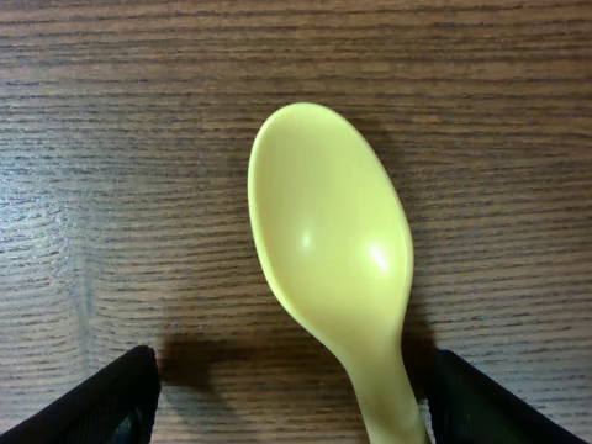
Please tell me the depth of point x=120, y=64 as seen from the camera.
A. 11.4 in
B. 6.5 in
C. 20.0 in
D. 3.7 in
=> D
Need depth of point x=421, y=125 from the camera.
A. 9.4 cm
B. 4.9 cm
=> A
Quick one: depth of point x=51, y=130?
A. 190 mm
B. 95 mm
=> B
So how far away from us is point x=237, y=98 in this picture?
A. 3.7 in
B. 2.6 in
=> A
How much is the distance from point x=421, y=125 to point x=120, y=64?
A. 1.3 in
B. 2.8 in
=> B
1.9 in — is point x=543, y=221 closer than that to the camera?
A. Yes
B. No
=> B
